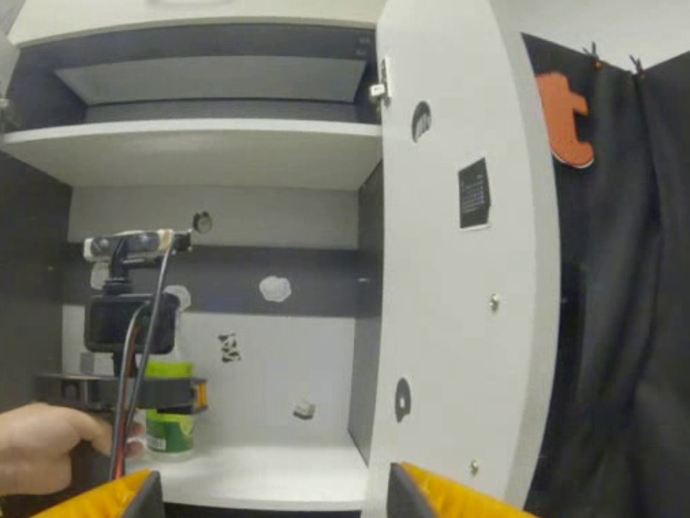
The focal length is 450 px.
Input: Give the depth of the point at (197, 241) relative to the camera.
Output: About 28.2 inches.
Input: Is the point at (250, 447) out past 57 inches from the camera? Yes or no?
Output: No.
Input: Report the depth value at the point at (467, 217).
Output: About 10.1 inches.
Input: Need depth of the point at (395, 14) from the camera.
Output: About 15.4 inches.
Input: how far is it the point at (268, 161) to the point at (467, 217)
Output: About 15.3 inches.
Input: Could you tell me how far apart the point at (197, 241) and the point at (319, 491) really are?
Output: About 19.4 inches.
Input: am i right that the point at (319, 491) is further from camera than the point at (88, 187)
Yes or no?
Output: No.
